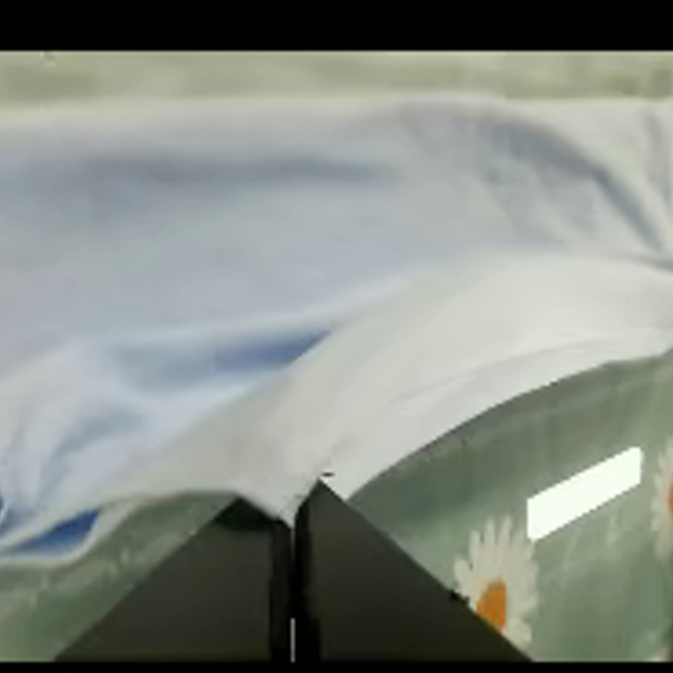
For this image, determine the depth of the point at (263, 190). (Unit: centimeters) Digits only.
36.2
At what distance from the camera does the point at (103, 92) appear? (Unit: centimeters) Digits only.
30.5
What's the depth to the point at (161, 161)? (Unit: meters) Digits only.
0.323
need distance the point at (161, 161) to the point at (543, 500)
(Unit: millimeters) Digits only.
360
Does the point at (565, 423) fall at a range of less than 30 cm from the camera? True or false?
False
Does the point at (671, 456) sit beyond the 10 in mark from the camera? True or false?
True
